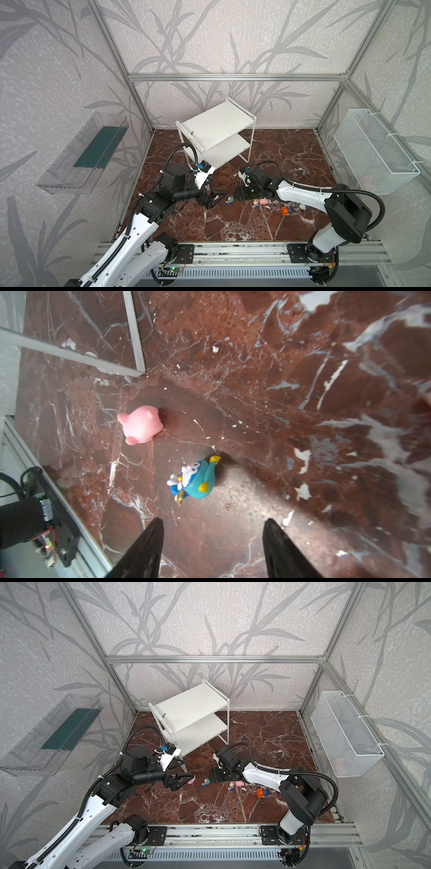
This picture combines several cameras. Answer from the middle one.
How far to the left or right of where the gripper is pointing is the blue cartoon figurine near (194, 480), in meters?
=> Around 0.011 m to the left.
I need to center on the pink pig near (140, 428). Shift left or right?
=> Easy: left.
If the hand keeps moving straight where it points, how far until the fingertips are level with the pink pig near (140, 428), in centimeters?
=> I'd say 8.8 cm.
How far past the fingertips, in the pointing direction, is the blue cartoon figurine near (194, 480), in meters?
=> It's 0.039 m.
